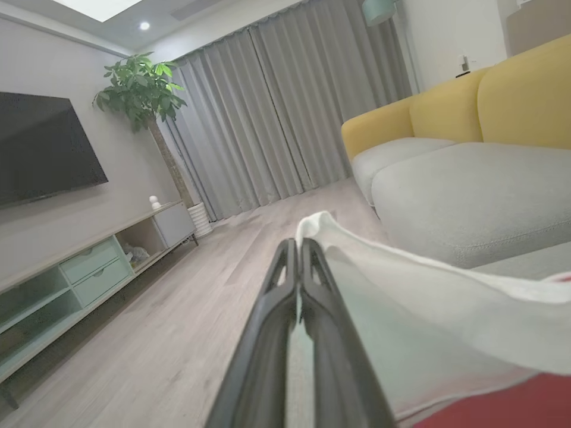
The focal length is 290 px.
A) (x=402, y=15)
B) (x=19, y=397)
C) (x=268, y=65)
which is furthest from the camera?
(x=268, y=65)

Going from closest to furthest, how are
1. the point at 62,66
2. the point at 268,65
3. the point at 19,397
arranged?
1. the point at 19,397
2. the point at 62,66
3. the point at 268,65

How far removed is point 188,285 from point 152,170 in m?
1.781

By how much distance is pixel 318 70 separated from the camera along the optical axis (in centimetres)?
342.8

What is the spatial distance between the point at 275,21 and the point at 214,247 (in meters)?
2.652

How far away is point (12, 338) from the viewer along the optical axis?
1.478 metres

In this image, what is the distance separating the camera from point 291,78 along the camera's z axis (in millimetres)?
3489

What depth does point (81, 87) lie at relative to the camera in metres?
2.627

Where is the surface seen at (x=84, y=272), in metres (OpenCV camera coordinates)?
(-1.199, 0.350, 1.739)

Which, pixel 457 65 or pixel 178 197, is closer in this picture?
pixel 457 65

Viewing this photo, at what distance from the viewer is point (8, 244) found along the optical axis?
170.0 cm

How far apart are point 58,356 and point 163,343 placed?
0.792 m

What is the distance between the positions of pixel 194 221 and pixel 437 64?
108.96 inches

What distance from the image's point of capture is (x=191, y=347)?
1.212 m

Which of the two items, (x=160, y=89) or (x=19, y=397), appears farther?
(x=160, y=89)

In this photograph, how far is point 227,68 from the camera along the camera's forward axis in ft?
11.630

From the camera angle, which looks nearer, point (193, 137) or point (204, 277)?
point (204, 277)

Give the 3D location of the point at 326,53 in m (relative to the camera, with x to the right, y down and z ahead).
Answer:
(0.470, -1.851, 3.369)

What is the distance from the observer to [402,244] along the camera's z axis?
3.037ft

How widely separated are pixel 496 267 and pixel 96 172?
273.5 cm

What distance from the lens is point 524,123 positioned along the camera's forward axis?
1084 millimetres

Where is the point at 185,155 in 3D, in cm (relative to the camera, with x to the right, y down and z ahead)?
(-129.4, -76.2, 387.0)

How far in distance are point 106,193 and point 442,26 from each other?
3.011 m
